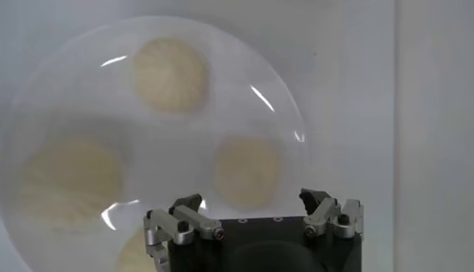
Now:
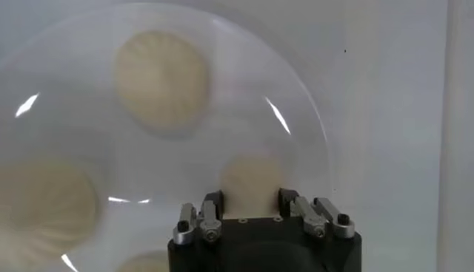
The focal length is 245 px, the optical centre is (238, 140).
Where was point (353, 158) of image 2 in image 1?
[325, 141]
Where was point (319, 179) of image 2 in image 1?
[298, 157]
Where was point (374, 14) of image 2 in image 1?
[338, 24]
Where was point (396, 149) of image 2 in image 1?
[359, 134]
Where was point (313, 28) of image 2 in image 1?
[289, 35]
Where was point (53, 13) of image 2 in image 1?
[78, 22]
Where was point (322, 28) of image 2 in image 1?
[297, 35]
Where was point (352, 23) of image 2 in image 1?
[320, 31]
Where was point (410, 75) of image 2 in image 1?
[369, 74]
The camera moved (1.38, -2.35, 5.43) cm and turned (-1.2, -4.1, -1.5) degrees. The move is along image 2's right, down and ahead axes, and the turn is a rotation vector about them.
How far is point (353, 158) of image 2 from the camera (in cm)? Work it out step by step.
In image 1: (325, 141)
Lens distortion: small
With the camera's turn undone = (325, 141) rotated by (1.2, 4.1, 1.5) degrees = (345, 138)
Shift in y = 138 - 158 = -20 px
Pixels from centre = 138 - 140 = -2 px
Depth = (focal length × move down - pixels from centre × move ahead) / shift = (245 × (-2.35) - (-2) × 5.43) / (-20) = (-575.75 - (-10.86)) / (-20) = -564.89 / (-20) = 28.2 cm
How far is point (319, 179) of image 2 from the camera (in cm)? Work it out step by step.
In image 1: (298, 157)
Lens distortion: small
With the camera's turn undone = (298, 157) rotated by (1.2, 4.1, 1.5) degrees = (316, 154)
Shift in y = 154 - 179 = -25 px
Pixels from centre = 154 - 140 = 14 px
Depth = (focal length × move down - pixels from centre × move ahead) / shift = (245 × (-2.35) - 14 × 5.43) / (-25) = (-575.75 - 76.02) / (-25) = -651.77 / (-25) = 26.1 cm
